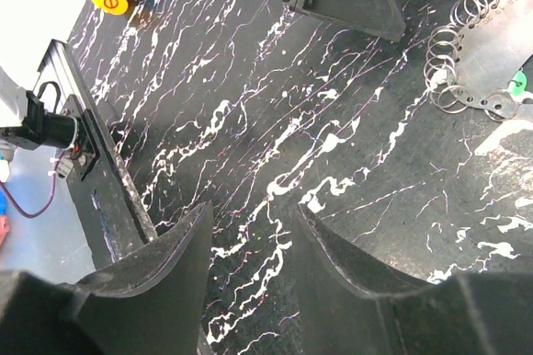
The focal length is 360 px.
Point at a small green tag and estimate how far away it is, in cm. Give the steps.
Location: (518, 82)
Endpoints: (512, 94), (525, 75)
Span in the image = √((525 − 512)² + (94 − 75)²) = 23 px
Real span ≈ 1.5 cm
Depth = focal length × real span ÷ span in the image = 360 × 1.5 ÷ 23 = 23.5 cm
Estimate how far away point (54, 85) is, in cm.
79.5
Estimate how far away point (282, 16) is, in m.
0.405
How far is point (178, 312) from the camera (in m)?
0.082
